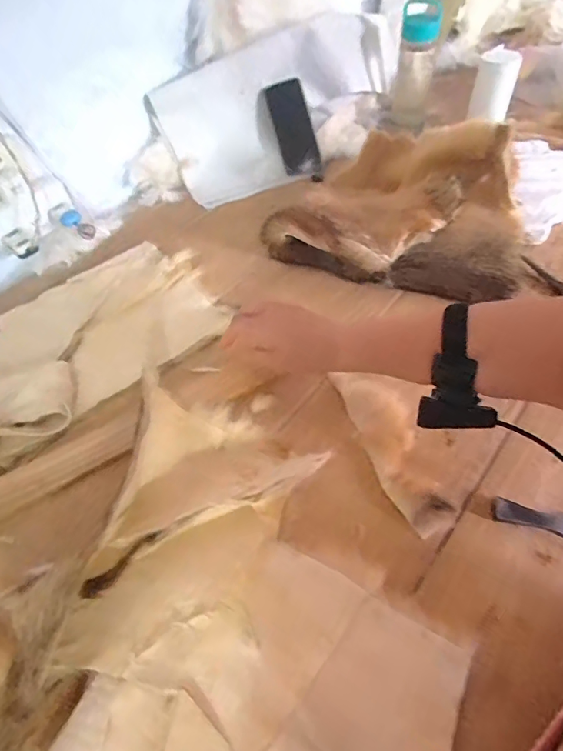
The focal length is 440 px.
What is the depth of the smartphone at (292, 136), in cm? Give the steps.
Edge pixels: (283, 81), (313, 181)
True size across the line of sight ≈ 19.8 cm
Apparent size = sqrt((313 - 283)^2 + (181 - 81)^2) = 104 px
Distance = focal length * true size / apparent size = 440 * 19.8 / 104 = 83.8 cm
